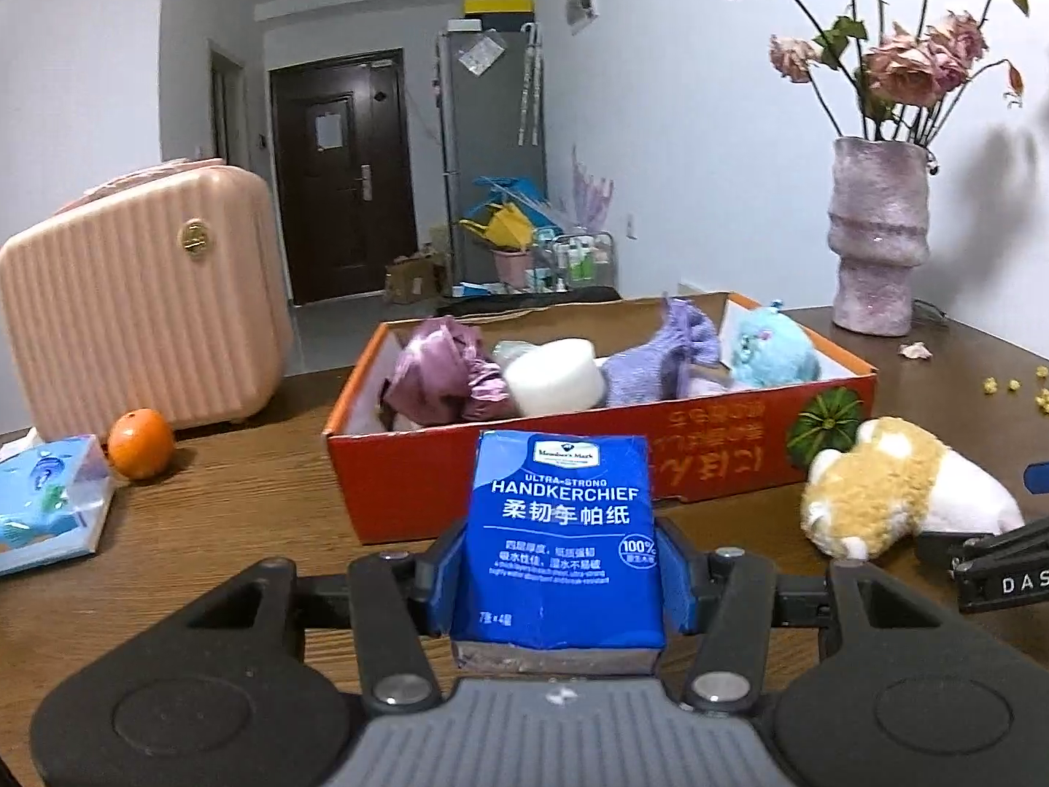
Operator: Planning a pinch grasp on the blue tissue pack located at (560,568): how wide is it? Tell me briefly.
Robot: Approximately 4.9 centimetres.
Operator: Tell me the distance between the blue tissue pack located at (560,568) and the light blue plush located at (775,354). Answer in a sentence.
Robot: The distance is about 28.8 centimetres.
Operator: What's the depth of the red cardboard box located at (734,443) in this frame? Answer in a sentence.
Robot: The camera is 30.3 centimetres from the red cardboard box located at (734,443).
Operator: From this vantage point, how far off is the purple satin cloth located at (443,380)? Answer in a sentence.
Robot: It's about 32.3 centimetres away.
